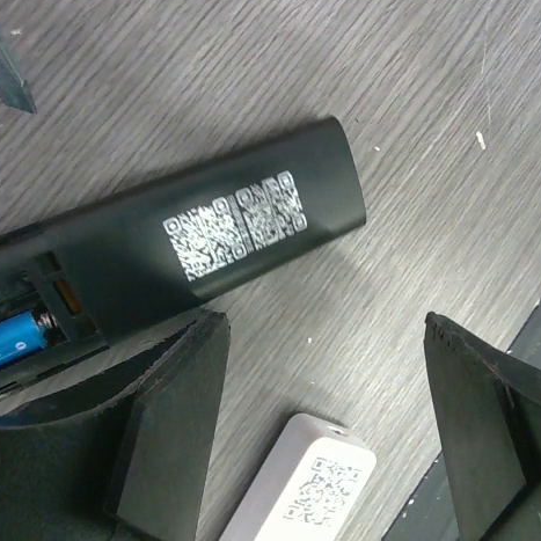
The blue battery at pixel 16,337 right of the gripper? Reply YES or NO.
NO.
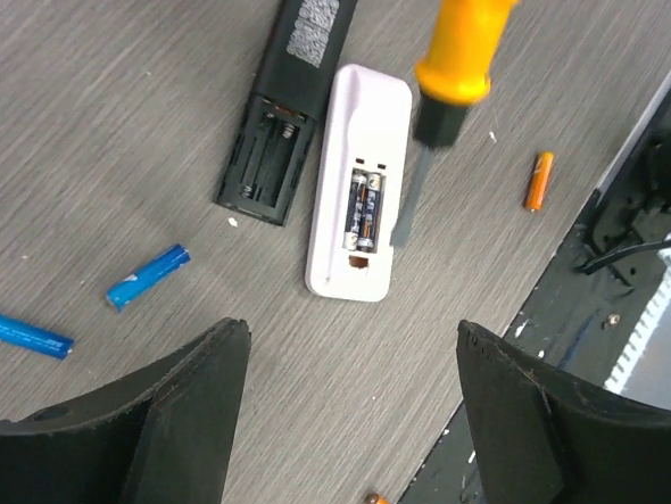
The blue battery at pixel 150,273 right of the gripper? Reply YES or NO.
NO.
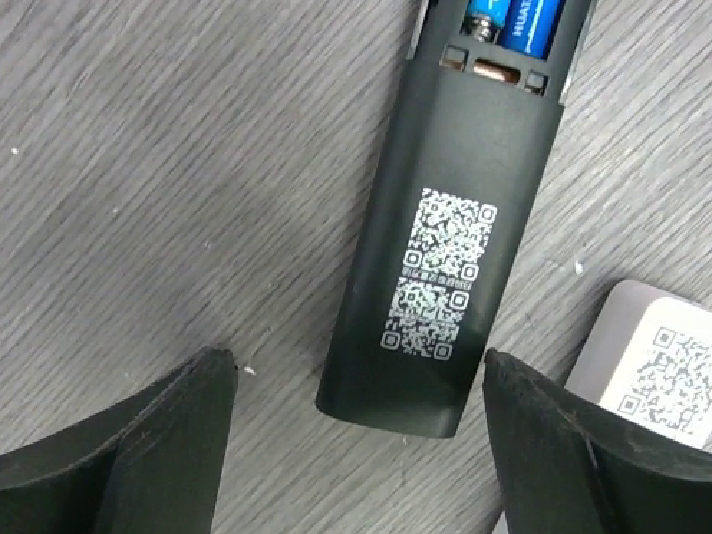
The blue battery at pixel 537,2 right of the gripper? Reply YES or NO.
YES.
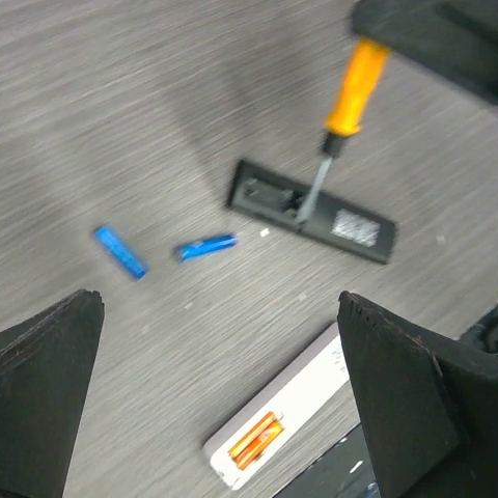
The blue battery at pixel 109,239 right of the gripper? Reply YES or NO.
NO.
